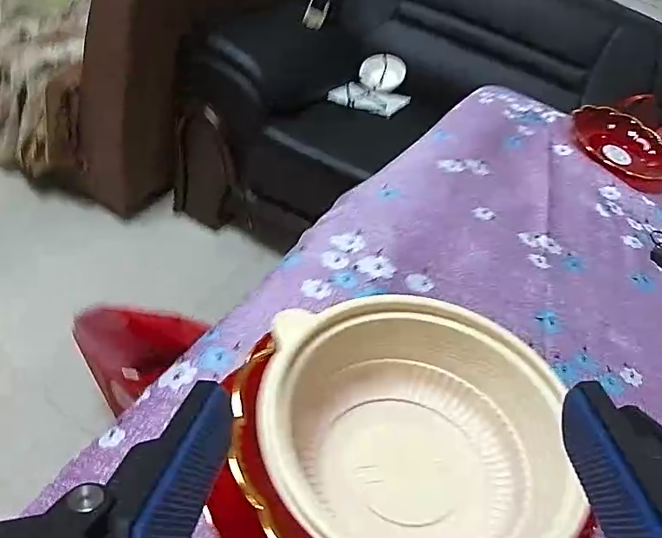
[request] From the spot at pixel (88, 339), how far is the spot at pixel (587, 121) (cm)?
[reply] ~92.5 cm
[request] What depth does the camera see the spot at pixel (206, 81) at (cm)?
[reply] ~130.8 cm
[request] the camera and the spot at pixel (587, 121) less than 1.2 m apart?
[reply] Yep
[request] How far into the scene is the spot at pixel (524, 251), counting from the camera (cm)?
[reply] ~46.0 cm
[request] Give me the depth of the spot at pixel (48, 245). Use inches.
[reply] ~55.2 in
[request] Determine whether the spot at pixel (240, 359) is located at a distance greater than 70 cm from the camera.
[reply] Nope
